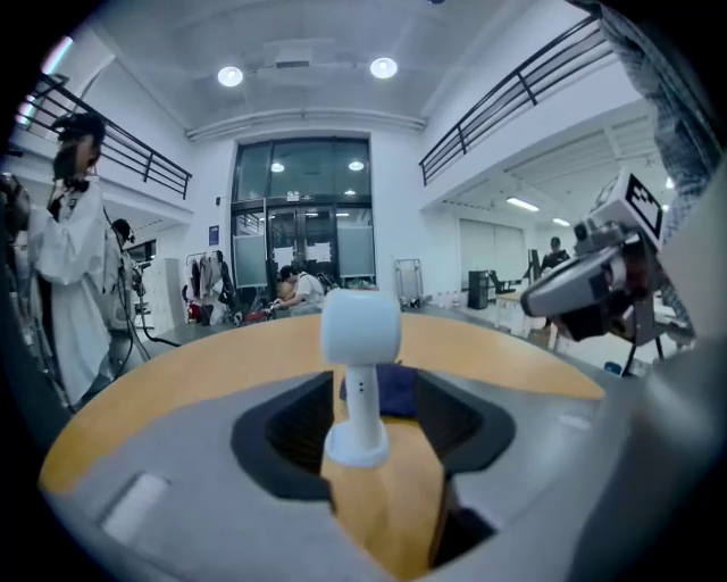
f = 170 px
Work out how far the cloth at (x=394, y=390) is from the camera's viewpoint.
Depth: 8.4 in.
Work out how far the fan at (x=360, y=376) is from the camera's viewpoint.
Depth: 4.3 in.
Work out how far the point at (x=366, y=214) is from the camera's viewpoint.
Depth: 134.1 in.
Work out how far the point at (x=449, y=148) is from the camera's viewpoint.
Depth: 94.0 in.
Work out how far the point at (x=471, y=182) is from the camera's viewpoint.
Depth: 83.7 in.
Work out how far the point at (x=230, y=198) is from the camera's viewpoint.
Depth: 104.4 in.
